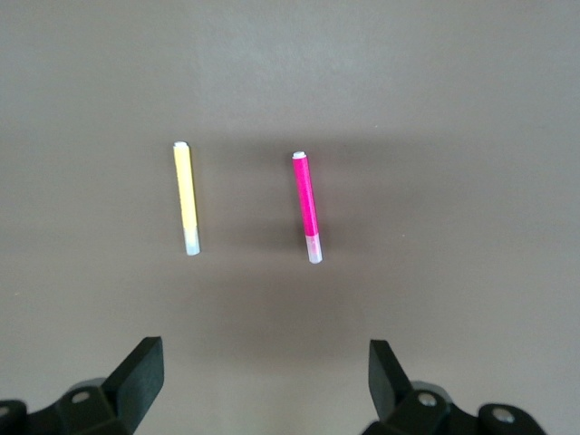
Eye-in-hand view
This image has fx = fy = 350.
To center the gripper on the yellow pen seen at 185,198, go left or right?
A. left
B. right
A

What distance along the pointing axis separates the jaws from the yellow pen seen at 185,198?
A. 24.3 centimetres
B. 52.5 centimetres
A

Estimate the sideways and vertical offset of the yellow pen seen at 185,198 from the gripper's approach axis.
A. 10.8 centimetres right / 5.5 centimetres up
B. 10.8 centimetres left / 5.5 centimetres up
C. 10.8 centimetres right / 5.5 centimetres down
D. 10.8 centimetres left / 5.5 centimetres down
B

